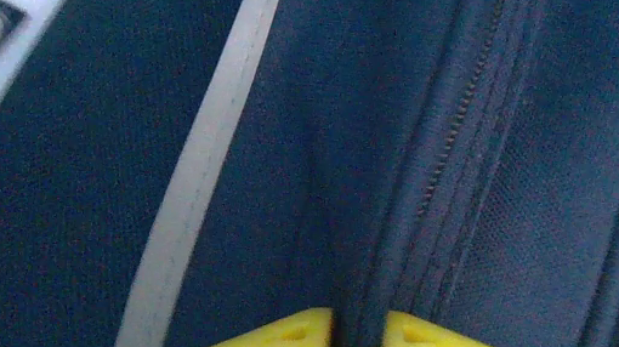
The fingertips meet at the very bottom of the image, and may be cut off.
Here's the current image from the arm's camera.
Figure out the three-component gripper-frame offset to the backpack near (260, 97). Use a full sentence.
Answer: The move that takes the tool tip to the backpack, in its own frame, is 0.9 inches to the left, 1.4 inches up and 1.6 inches forward.
